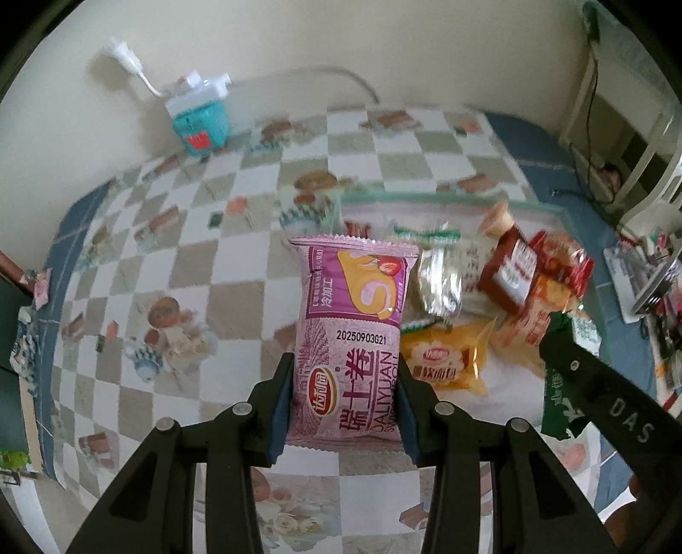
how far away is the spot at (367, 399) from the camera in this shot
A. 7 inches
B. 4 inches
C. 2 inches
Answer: B.
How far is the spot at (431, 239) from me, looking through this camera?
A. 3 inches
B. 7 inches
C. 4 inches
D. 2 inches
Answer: B.
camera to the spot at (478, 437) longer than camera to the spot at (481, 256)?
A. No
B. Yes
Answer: A.
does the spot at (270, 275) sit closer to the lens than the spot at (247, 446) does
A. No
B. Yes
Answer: A.
